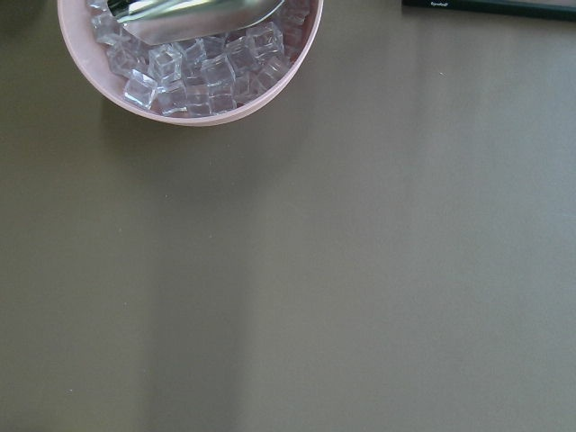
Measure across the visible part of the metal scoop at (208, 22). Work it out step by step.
True span ~ 11.3 cm
Endpoints: (117, 22), (260, 22)
Span in pixels = 260 - 117 = 143 px
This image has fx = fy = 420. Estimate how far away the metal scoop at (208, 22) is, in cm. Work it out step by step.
Distance from the camera = focal length * true span / span in pixels = 420 * 11.3 / 143 = 33.2 cm
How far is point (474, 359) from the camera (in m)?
0.39
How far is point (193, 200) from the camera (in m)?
0.40
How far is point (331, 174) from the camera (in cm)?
39.5
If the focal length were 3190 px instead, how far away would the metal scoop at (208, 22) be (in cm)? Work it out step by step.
Distance from the camera = focal length * true span / span in pixels = 3190 * 11.3 / 143 = 252.1 cm
